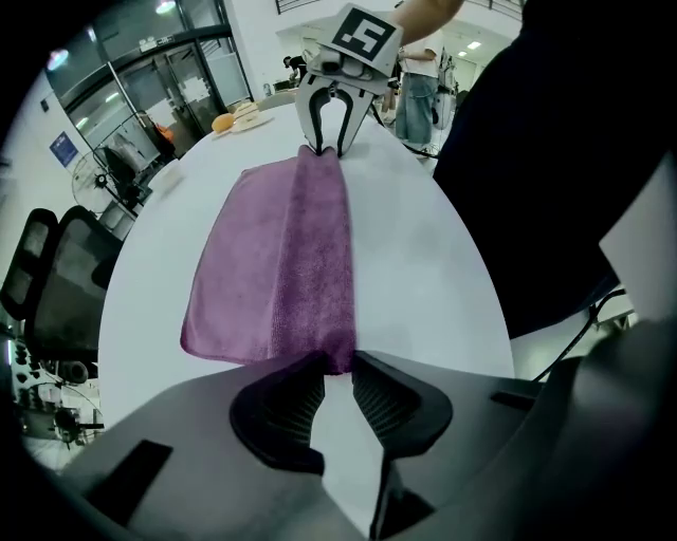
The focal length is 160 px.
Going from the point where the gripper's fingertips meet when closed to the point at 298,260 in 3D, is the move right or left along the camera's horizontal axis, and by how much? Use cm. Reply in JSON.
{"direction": "left", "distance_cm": 4.4}

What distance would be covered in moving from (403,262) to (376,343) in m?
0.074

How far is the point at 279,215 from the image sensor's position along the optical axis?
0.169 m

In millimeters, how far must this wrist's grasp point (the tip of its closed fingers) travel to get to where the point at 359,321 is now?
18

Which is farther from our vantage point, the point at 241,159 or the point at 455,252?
the point at 241,159

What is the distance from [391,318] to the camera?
0.385ft

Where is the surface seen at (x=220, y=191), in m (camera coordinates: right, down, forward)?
(-0.194, -0.129, 0.210)

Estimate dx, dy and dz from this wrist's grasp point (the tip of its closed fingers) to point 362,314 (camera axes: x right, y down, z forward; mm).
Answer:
(10, -19, 11)

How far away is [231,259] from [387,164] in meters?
0.243

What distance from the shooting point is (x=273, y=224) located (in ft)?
0.538

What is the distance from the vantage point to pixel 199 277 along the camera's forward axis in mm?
144

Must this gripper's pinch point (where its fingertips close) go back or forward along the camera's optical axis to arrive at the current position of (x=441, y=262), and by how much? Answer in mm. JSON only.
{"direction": "forward", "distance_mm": 24}

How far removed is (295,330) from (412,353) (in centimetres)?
9.0

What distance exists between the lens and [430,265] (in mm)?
134

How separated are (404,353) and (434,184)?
0.212 meters

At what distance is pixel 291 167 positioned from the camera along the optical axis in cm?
21.2

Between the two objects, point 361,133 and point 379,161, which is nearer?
point 379,161

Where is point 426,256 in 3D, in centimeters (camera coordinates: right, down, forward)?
(8.2, -1.3, 13.8)

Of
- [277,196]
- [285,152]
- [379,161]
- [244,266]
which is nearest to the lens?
[244,266]

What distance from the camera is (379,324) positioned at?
116 millimetres

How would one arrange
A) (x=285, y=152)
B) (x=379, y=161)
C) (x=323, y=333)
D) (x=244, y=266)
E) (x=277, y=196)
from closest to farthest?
(x=323, y=333) < (x=244, y=266) < (x=277, y=196) < (x=379, y=161) < (x=285, y=152)

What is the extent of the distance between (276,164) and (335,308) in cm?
24.7

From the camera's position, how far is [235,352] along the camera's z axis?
0.365 feet

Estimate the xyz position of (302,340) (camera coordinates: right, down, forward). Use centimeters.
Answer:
(-3.0, 5.7, 12.0)

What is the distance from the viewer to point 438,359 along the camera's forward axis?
0.101 m

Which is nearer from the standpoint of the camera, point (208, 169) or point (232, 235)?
point (232, 235)

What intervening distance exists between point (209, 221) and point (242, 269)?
115 mm
